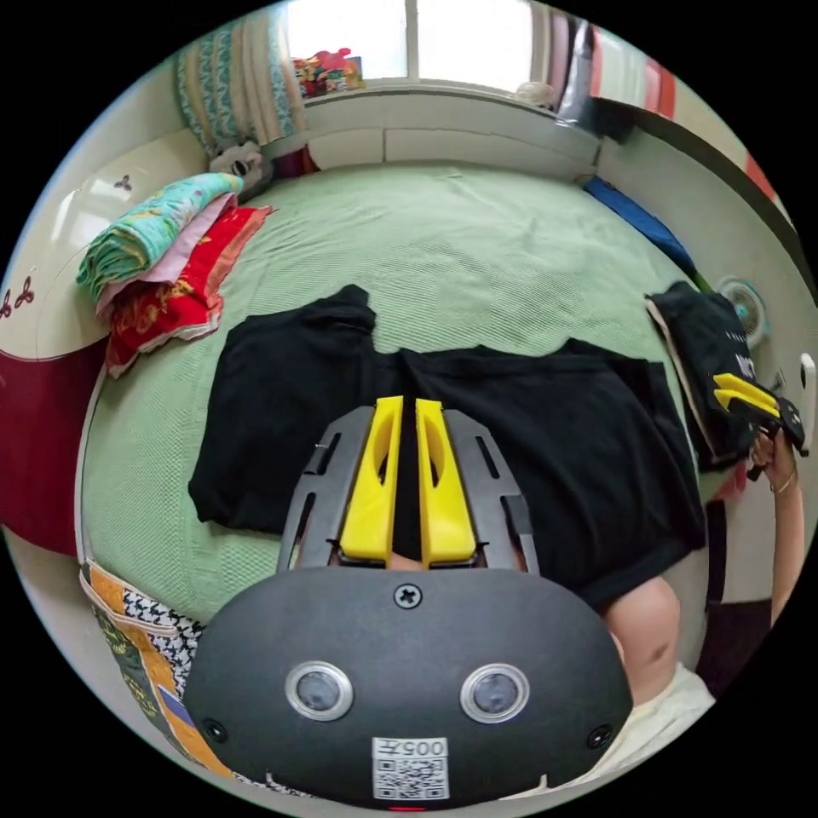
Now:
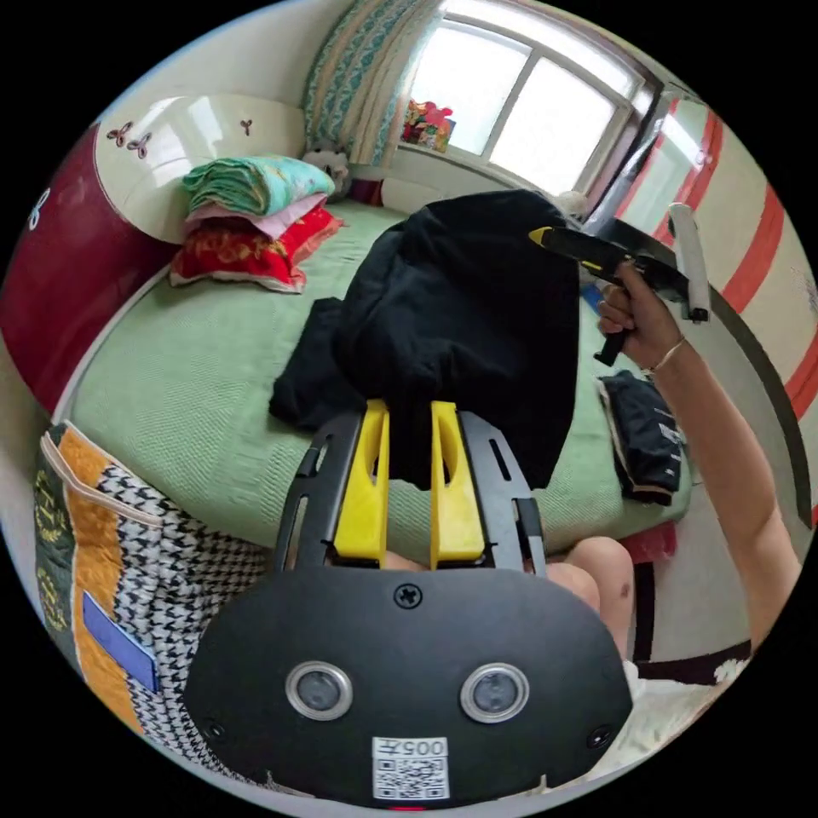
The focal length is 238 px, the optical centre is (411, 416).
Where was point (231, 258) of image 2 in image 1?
[146, 325]
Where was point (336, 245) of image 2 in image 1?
[262, 240]
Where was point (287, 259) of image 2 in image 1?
[196, 293]
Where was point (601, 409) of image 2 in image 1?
[659, 342]
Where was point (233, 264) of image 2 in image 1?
[150, 330]
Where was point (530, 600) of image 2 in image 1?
on the gripper
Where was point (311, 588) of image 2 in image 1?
on the gripper
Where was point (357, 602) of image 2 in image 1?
on the gripper
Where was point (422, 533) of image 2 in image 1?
hidden
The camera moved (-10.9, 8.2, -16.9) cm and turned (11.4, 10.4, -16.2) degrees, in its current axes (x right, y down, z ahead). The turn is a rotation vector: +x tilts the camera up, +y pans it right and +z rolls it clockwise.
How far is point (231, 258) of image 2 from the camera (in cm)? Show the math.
Match in image 1: (146, 325)
Lens distortion: too large to triangulate
Depth by eye ≈ 40.6 cm
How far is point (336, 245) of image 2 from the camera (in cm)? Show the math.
Match in image 1: (262, 240)
Lens distortion: too large to triangulate
Depth by eye ≈ 66.3 cm
